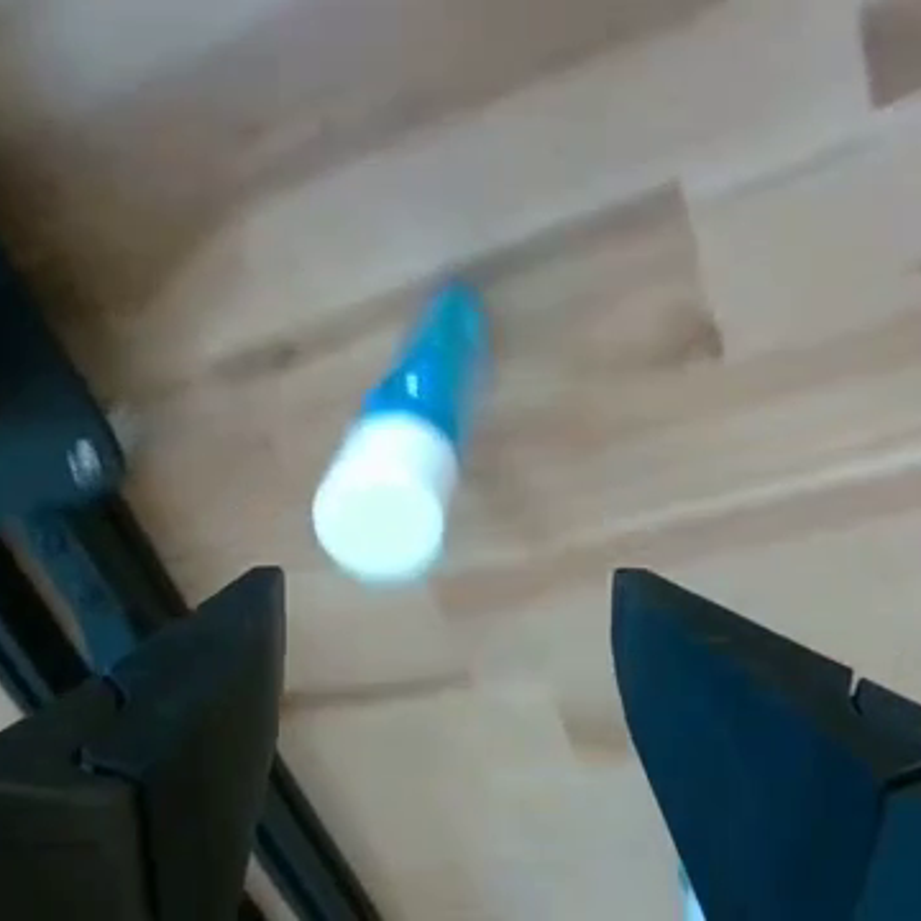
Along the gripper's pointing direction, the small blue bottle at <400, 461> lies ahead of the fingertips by 3.2 cm.
